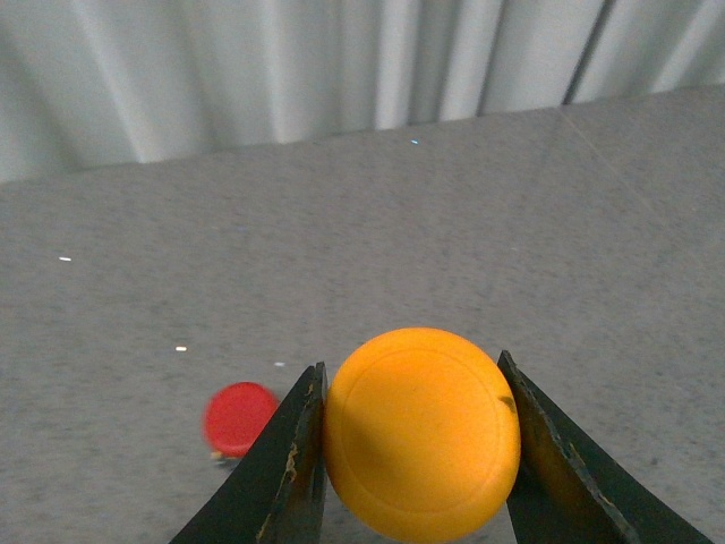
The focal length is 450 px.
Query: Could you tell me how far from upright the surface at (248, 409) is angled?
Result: Approximately 88 degrees.
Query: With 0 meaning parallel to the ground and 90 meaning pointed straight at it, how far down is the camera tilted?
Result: Approximately 50 degrees.
